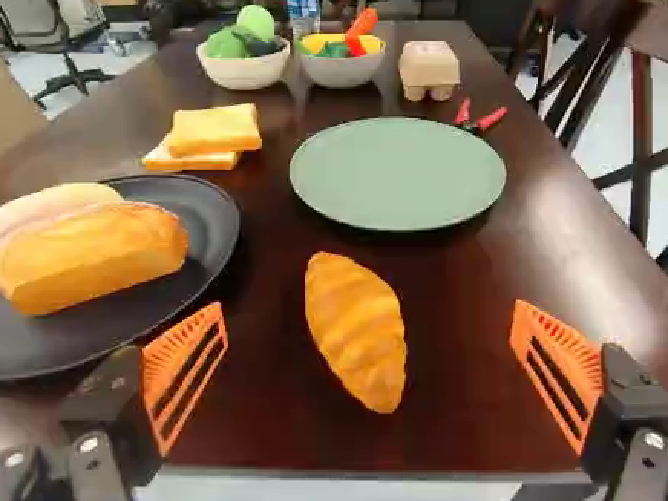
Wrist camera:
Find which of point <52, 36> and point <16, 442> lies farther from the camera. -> point <52, 36>
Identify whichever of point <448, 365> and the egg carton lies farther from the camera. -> the egg carton
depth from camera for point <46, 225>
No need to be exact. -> roughly 31cm
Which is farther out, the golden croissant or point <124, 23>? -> point <124, 23>
